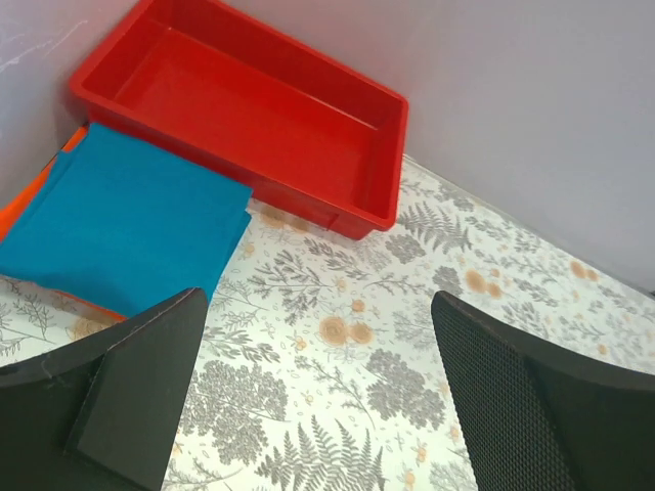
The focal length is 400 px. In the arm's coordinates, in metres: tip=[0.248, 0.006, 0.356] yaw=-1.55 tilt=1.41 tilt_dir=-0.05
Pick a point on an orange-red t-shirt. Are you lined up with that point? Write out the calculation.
Orange-red t-shirt: pixel (30, 197)
Going straight down, the gripper lands at: (186, 412)
Gap right in the image ≈ -0.204 m
Gap up in the image ≈ 0.203 m
Image right, in the arm's axes = (cos(yaw), sin(yaw)) = (cos(-1.55), sin(-1.55)) = (0.021, -1.000)
Image up, in the arm's axes = (-sin(yaw), cos(yaw)) = (1.000, 0.021)
Move = gap right · image right + gap up · image up = -0.204 · (0.021, -1.000) + 0.203 · (1.000, 0.021) = (0.199, 0.208) m
New position = tip + move = (0.248, 0.006) + (0.199, 0.208) = (0.447, 0.214) m
Distance to move = √(0.199² + 0.208²) = 0.288 m
Lined up (within 0.02 m)? 0.288 ≥ 0.02, so no
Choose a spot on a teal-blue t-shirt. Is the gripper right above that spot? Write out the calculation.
Teal-blue t-shirt: pixel (124, 219)
Going straight down, the gripper lands at: (186, 412)
Gap right in the image ≈ -0.103 m
Gap up in the image ≈ 0.183 m
Image right, in the arm's axes = (cos(yaw), sin(yaw)) = (cos(-1.55), sin(-1.55)) = (0.021, -1.000)
Image up, in the arm's axes = (-sin(yaw), cos(yaw)) = (1.000, 0.021)
Move = gap right · image right + gap up · image up = -0.103 · (0.021, -1.000) + 0.183 · (1.000, 0.021) = (0.181, 0.107) m
New position = tip + move = (0.248, 0.006) + (0.181, 0.107) = (0.429, 0.113) m
Distance to move = √(0.181² + 0.107²) = 0.210 m
Lined up (within 0.02 m)? 0.210 ≥ 0.02, so no
